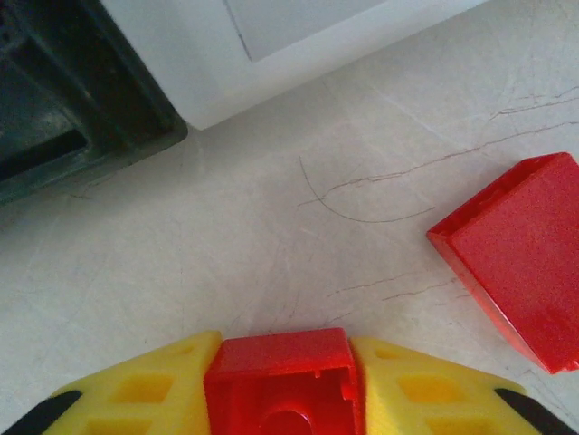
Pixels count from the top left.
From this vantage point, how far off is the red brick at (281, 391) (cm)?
8.2 cm
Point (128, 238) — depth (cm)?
9.8 cm
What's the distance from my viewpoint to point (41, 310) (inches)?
4.0 in
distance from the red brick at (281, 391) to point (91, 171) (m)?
0.063 m
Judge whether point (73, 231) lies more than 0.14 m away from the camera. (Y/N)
N
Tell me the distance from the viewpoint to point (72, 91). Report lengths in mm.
55 mm
